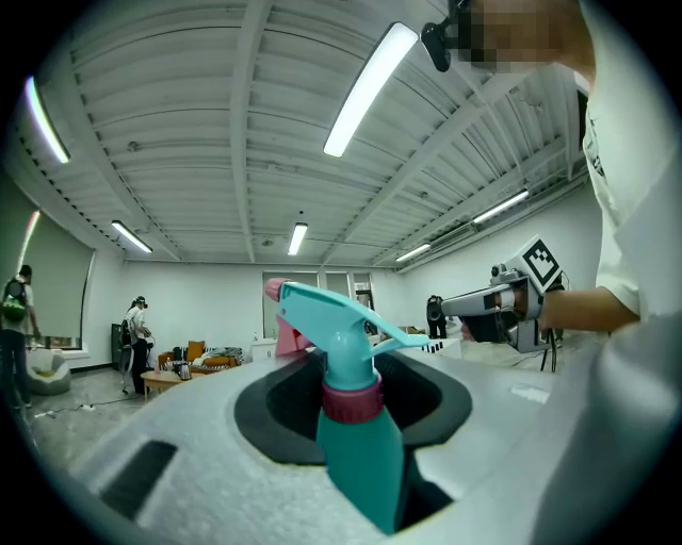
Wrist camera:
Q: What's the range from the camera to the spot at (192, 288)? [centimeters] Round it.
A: 296 centimeters
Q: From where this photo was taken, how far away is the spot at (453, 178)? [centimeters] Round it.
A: 191 centimeters
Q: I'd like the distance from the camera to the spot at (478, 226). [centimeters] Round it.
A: 325 centimeters
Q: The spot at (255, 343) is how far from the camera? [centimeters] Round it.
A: 290 centimeters
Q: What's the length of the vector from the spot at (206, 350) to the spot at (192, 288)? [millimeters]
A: 1460 millimeters
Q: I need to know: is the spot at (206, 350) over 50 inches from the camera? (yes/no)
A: Yes
